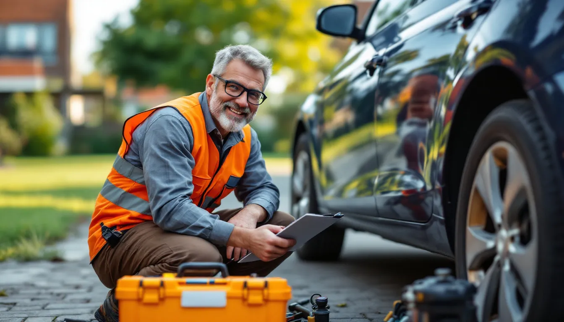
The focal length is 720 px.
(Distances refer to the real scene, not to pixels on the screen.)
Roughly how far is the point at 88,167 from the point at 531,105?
63.4ft

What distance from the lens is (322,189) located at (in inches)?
187

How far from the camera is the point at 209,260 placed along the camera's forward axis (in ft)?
9.30

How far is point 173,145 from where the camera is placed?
9.52 ft

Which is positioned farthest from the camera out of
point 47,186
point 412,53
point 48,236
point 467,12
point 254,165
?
point 47,186

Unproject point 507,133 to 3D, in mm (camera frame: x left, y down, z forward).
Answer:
(-639, -77, 2031)

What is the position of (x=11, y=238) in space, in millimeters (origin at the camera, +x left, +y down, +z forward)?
(2350, 676, 6234)

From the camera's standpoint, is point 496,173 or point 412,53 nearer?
point 496,173

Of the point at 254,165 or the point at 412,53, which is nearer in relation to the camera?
the point at 412,53

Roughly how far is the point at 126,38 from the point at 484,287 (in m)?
30.0

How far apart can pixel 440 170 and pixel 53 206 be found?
7.52m

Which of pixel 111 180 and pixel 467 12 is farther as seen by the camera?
pixel 111 180

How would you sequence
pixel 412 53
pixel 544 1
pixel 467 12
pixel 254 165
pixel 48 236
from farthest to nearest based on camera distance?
pixel 48 236
pixel 254 165
pixel 412 53
pixel 467 12
pixel 544 1

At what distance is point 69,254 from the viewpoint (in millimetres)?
5738

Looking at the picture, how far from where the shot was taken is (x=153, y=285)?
2227 mm

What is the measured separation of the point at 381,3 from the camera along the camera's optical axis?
430 cm

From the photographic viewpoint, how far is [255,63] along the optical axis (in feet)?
10.3

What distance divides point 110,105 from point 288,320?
1446 inches

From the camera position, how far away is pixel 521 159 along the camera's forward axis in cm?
196

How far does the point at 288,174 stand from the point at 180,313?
13825mm

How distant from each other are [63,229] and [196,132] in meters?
4.34

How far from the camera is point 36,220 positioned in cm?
744

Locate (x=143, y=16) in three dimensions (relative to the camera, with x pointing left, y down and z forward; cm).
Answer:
(601, -627, 3119)
